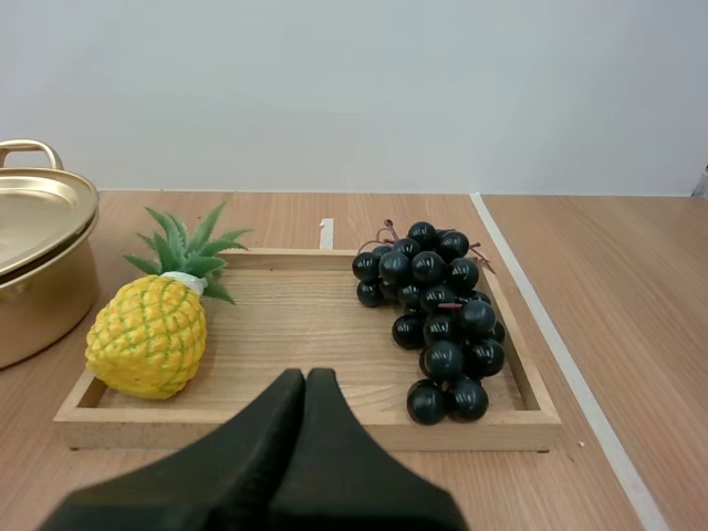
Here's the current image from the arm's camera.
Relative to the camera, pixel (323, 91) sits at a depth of 16 inches.
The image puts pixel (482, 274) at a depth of 13 inches.
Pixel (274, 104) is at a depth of 17 inches.
